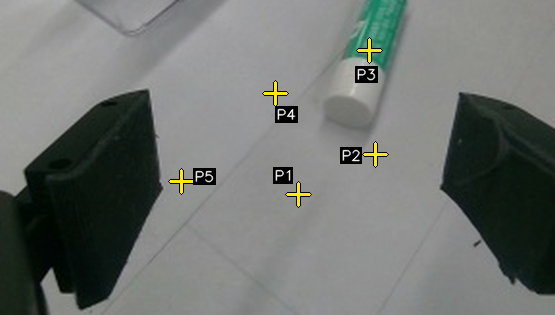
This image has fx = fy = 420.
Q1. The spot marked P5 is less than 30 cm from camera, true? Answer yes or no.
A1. yes

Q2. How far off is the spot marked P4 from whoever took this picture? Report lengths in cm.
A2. about 22.8 cm

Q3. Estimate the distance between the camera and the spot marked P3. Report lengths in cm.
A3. about 21.1 cm

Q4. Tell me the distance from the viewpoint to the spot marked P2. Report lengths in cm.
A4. about 21.2 cm

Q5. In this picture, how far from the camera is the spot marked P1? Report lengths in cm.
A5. about 20.1 cm

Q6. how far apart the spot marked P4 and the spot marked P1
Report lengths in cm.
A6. about 6.1 cm

